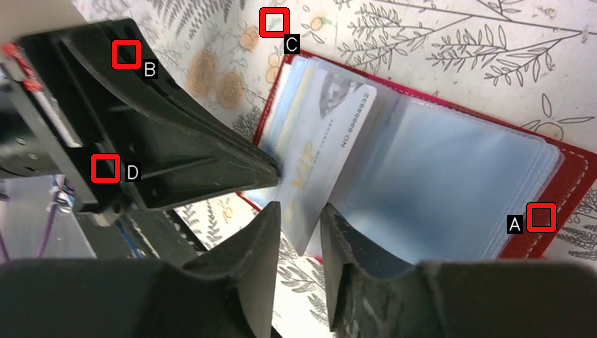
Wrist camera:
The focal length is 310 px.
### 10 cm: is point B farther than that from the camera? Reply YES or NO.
YES.

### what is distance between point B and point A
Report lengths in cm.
20.4 cm.

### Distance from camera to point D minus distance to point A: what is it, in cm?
4.9 cm.

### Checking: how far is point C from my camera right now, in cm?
20.3 cm.

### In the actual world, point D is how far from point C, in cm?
13.8 cm.

